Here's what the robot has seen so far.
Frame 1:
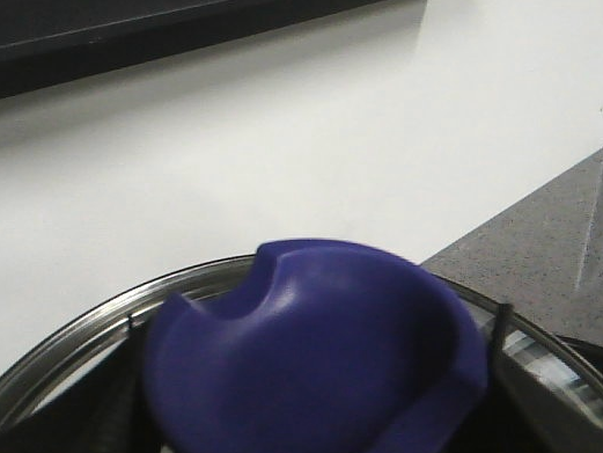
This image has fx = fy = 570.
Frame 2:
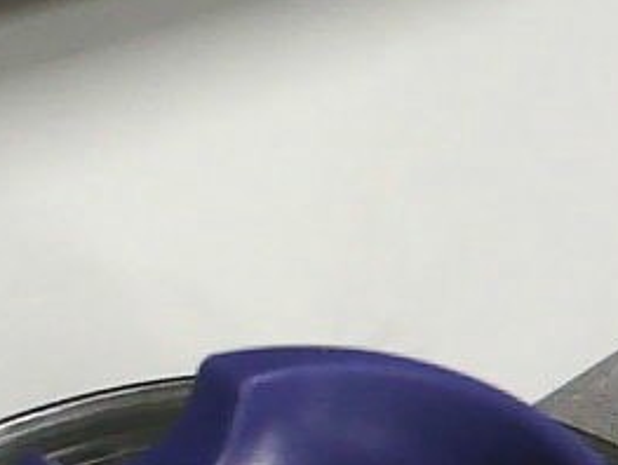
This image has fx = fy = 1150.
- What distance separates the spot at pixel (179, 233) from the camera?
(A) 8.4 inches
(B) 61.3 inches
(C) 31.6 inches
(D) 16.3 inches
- (D) 16.3 inches
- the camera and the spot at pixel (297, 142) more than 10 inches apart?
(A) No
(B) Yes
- (B) Yes
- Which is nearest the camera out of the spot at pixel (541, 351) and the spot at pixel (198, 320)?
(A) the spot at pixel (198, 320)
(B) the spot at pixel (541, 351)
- (A) the spot at pixel (198, 320)
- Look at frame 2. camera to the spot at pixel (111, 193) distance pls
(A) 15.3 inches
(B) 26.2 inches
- (A) 15.3 inches
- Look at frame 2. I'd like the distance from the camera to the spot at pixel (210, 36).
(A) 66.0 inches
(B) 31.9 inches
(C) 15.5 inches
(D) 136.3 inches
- (C) 15.5 inches
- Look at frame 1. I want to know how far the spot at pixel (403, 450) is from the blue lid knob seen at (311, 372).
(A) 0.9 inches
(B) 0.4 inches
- (A) 0.9 inches
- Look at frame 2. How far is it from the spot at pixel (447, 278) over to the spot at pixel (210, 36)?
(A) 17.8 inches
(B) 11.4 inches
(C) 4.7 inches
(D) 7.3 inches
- (D) 7.3 inches
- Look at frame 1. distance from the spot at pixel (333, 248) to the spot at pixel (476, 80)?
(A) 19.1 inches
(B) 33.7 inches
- (A) 19.1 inches
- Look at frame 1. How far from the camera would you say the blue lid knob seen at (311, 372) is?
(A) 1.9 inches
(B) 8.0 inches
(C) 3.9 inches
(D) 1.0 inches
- (C) 3.9 inches
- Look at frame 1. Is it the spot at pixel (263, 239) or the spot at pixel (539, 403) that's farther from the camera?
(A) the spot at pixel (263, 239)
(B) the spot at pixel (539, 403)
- (A) the spot at pixel (263, 239)
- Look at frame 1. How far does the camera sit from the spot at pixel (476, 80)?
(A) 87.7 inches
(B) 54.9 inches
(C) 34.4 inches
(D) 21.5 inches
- (D) 21.5 inches
